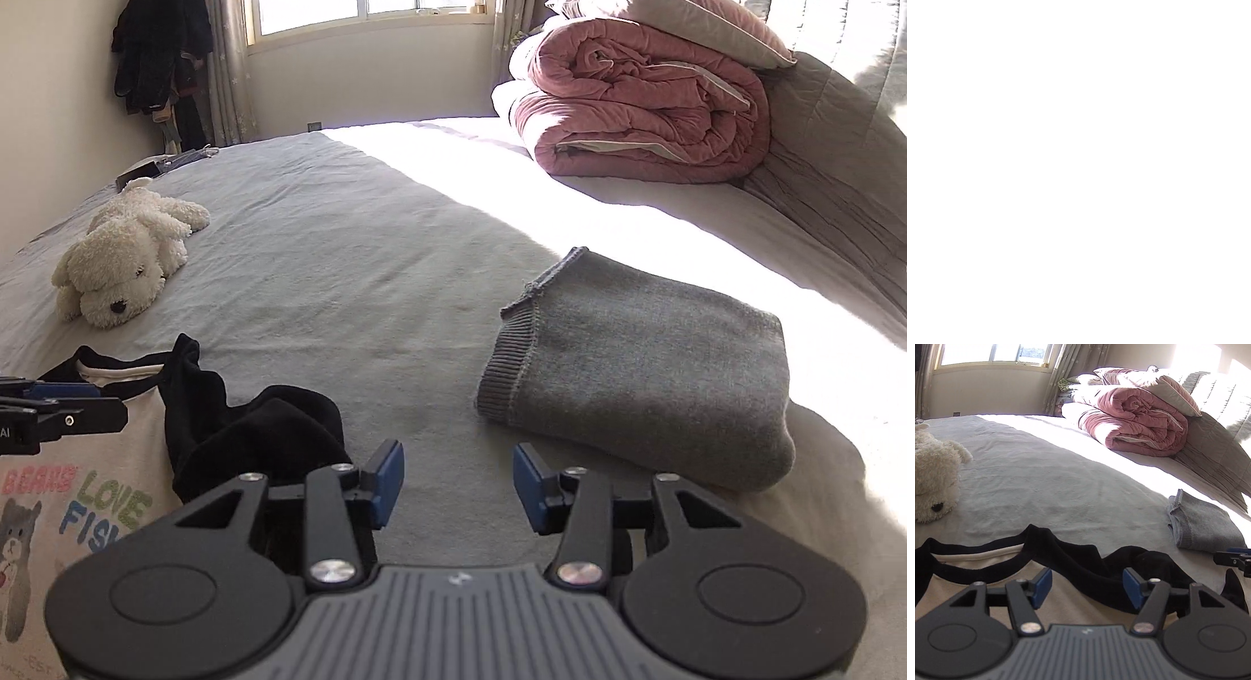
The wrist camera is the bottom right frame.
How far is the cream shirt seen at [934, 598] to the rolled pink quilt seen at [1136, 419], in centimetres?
89.4 cm
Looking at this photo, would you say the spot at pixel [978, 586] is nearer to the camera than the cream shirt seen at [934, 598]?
yep
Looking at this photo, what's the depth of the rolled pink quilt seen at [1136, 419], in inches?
30.3 in
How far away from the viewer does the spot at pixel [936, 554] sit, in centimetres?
18.5 cm
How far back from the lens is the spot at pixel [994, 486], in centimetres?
35.2 cm
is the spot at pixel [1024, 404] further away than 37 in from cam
yep
